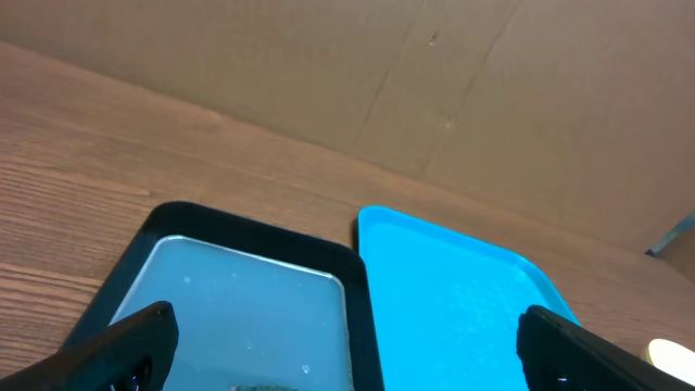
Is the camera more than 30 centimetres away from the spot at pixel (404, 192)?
Yes
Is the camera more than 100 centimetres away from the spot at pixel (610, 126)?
No
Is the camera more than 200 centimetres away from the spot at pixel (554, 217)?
No
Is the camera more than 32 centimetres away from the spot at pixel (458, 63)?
Yes
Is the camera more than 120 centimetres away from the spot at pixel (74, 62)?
No
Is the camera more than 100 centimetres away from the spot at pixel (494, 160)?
No
